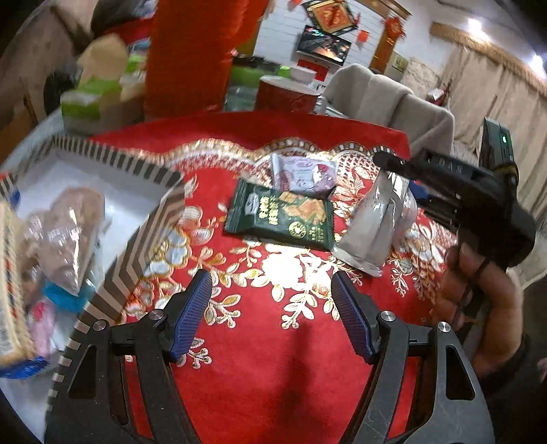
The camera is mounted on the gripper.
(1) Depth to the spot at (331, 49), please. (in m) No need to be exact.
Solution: About 2.04 metres
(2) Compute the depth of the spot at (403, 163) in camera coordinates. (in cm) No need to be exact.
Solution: About 17 centimetres
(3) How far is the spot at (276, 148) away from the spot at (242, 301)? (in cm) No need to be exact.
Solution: About 19 centimetres
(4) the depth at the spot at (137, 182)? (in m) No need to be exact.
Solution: About 0.15 metres
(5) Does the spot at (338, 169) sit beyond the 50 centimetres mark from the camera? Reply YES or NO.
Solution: NO
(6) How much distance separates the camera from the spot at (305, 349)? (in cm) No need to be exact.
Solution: About 12 centimetres
